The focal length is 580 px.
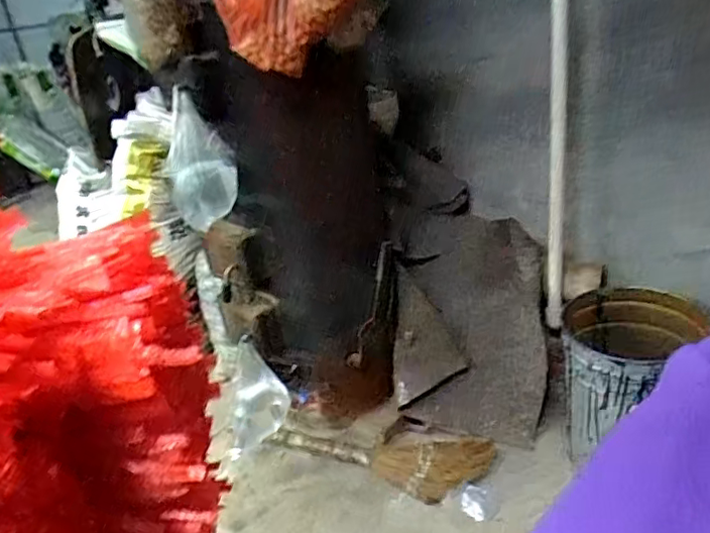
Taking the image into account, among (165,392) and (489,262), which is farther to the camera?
(489,262)

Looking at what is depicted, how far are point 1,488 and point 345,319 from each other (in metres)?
1.153

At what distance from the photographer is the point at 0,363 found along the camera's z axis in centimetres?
23.5

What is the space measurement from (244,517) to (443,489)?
17.42 inches

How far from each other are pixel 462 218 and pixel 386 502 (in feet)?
2.390

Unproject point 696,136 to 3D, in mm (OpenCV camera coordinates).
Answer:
(687, -261, 1164)

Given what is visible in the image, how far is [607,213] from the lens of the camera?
4.471 feet

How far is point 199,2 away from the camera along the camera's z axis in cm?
104.1

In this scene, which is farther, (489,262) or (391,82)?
(489,262)

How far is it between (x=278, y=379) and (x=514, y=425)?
0.591 m

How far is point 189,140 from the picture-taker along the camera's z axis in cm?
110.5

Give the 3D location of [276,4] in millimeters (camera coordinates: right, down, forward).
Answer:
(-136, -457, 1010)

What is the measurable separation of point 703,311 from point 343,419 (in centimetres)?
88.6

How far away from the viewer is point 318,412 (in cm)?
151.0

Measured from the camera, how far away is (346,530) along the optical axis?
123.2 centimetres

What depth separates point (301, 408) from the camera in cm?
151.7

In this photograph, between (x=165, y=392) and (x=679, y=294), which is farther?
(x=679, y=294)

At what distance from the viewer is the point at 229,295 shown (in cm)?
127.6

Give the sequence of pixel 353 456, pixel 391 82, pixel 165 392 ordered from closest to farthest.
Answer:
1. pixel 165 392
2. pixel 391 82
3. pixel 353 456

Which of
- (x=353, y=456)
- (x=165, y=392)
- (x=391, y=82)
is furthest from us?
(x=353, y=456)

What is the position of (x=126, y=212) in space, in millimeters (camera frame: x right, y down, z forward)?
(-614, -145, 1554)

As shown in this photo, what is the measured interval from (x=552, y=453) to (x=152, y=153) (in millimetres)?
1218

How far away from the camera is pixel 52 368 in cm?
25.3
